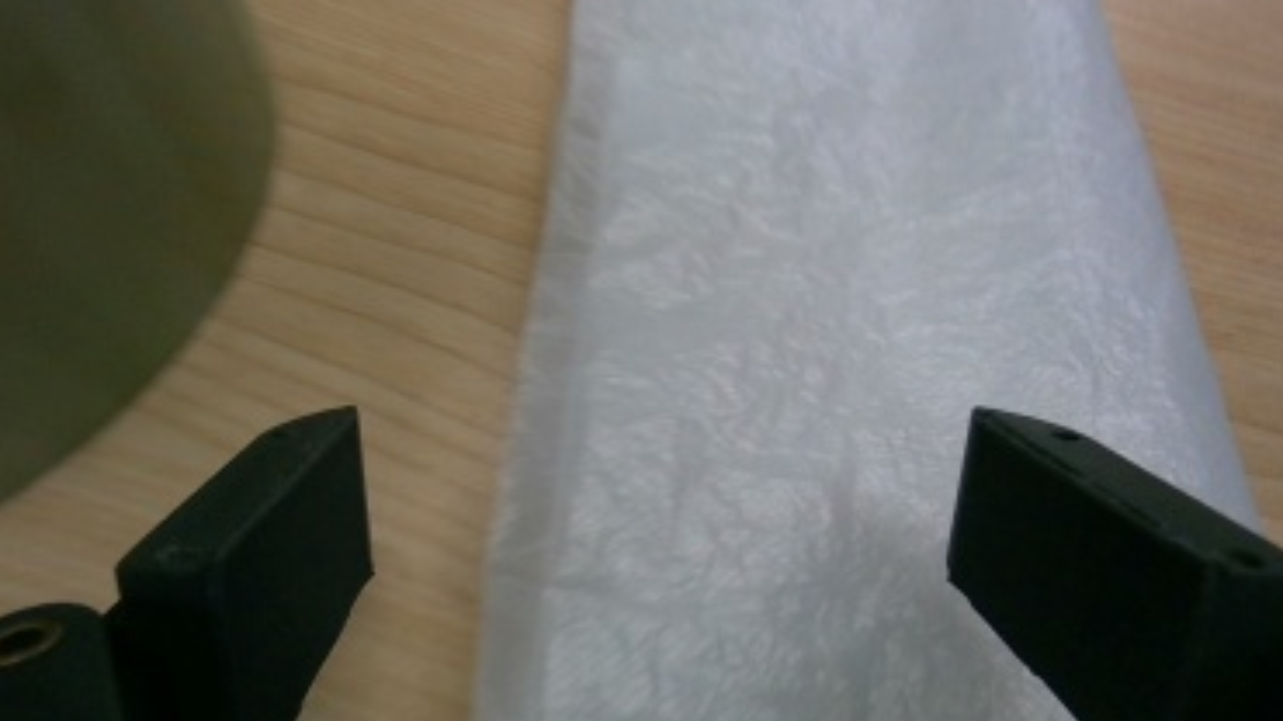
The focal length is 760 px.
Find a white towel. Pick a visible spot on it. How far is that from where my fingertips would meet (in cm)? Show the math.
Where the fingertips would meet: at (650, 448), depth ≈ 11.2 cm
White towel: at (847, 386), depth ≈ 12.3 cm
Ahead = object depth - fingertip depth = 12.3 - 11.2 = 1.1 cm
Right of the fingertips ≈ 3.3 cm
Down from the fingertips ≈ -0.9 cm
Total distance = √(ahead² + right² + down²) = √(1.1² + 3.3² + (-0.9)²) = 3.6 cm
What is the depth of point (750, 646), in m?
0.108
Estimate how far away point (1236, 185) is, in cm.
14.8
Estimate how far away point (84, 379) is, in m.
0.116
